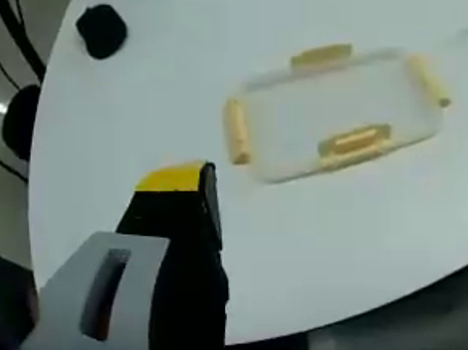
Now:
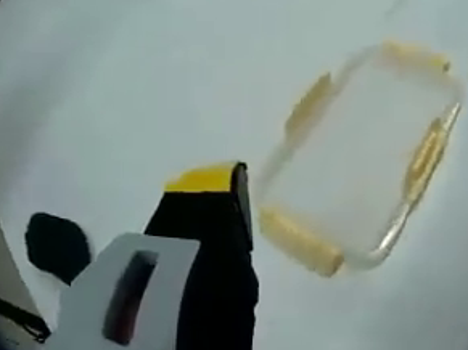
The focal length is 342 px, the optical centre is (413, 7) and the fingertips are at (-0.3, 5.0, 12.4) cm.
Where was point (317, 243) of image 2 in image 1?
[242, 139]
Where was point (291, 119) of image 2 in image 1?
[298, 58]
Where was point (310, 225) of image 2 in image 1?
[249, 128]
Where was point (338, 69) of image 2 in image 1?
[365, 50]
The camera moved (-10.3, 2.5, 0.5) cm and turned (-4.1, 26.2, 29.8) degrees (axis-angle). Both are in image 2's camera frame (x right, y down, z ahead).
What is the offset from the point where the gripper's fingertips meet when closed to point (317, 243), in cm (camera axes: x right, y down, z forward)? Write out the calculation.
Same point in image 1: (242, 139)
Lens distortion: large, but it has little effect on this depth
With the camera's turn undone = (242, 139) rotated by (4.1, -26.2, -29.8) degrees = (125, 289)
Disparity in x = 125 − 317 = -192 px
Pixels from centre = 125 − 413 = -288 px
Depth = (focal length × move right − pixels from centre × move ahead) ÷ disparity = (342 × (-10.3) − (-288) × 0.5) ÷ (-192) = (-3522.6 − (-144)) ÷ (-192) = -3378.6 ÷ (-192) = 17.6 cm
Right of the camera ≈ -6.2 cm
Down from the camera ≈ 15.3 cm
From the fingertips = (right, down, depth) − fingertips = (-6.2, 15.3, 17.6) − (-0.3, 5.0, 12.4) = (-5.9, 10.3, 5.2) cm
Between the fingers? no
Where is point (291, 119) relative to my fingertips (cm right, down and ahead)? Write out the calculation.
Same point in image 1: (298, 58)
Lens distortion: large, but it has little effect on this depth
With the camera's turn undone = (298, 58) rotated by (4.1, -26.2, -29.8) degrees = (140, 156)
Disparity in x = 140 − 291 = -151 px
Pixels from centre = 140 − 413 = -273 px
Depth = (focal length × move right − pixels from centre × move ahead) ÷ disparity = (342 × (-10.3) − (-273) × 0.5) ÷ (-151) = (-3522.6 − (-136.5)) ÷ (-151) = -3386.1 ÷ (-151) = 22.4 cm
Right of the camera ≈ -8.7 cm
Down from the camera ≈ 8.1 cm
From the fingertips = (right, down, depth) − fingertips = (-8.7, 8.1, 22.4) − (-0.3, 5.0, 12.4) = (-8.4, 3.1, 10.0) cm
Between the fingers? no
